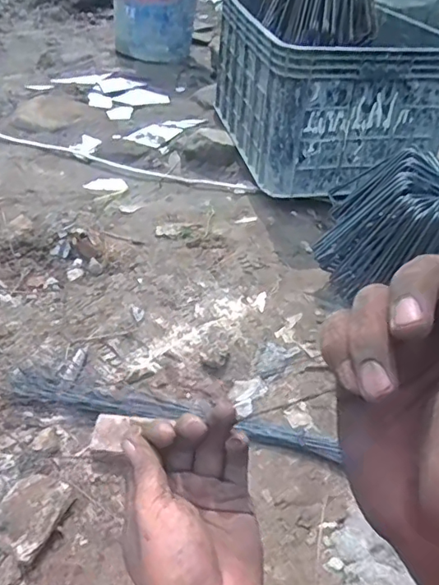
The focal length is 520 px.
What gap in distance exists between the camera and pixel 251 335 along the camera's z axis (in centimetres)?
88.0

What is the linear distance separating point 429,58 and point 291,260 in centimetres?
47.8

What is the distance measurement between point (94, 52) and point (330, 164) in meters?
1.266

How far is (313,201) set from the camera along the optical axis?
1.168 meters

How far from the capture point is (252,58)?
112.9cm

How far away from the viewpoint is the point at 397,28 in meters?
1.309

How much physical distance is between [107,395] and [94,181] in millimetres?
687

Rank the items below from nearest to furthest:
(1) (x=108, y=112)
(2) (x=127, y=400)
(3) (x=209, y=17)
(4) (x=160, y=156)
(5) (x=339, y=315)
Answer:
1. (5) (x=339, y=315)
2. (2) (x=127, y=400)
3. (4) (x=160, y=156)
4. (1) (x=108, y=112)
5. (3) (x=209, y=17)

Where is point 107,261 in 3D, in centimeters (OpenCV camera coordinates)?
(-22.4, -6.2, 105.9)

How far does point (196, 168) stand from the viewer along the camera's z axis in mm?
1340

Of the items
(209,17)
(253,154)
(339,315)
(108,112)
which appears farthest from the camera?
(209,17)

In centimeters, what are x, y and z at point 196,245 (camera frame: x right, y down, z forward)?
(-4.7, -9.6, 107.0)

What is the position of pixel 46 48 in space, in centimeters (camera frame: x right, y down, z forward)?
(-64.7, -91.6, 198.7)

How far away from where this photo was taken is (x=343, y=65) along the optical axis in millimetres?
975

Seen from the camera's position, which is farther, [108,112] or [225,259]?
[108,112]

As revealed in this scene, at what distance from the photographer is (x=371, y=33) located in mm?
1221

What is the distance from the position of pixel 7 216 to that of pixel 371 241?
2.464 ft

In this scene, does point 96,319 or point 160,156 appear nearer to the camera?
point 96,319

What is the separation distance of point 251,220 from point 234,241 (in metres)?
0.084

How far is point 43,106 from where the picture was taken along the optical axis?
150.2 centimetres

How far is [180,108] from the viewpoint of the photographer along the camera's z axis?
5.321 feet

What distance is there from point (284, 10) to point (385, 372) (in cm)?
125.3
